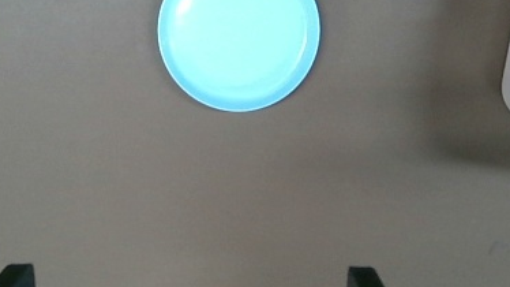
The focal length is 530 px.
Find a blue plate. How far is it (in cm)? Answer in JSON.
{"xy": [239, 15], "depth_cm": 61.1}
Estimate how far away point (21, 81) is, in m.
0.636
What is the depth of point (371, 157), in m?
0.638
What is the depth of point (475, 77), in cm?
62.3
